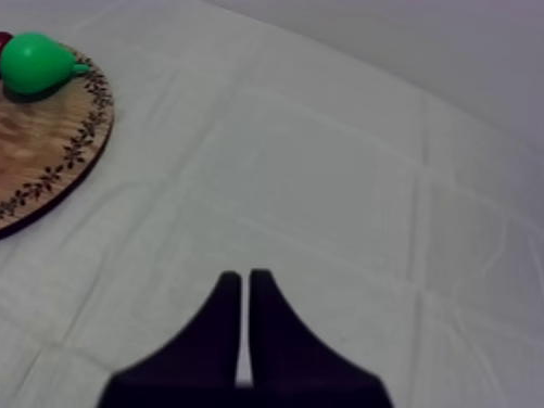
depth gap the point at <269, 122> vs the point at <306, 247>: 9.9 centimeters
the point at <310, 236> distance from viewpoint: 35.1 centimeters
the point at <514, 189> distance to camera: 49.8 centimeters
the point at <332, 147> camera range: 43.9 centimeters
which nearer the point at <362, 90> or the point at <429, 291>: the point at <429, 291>
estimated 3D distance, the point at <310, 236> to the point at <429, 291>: 11.6 centimeters
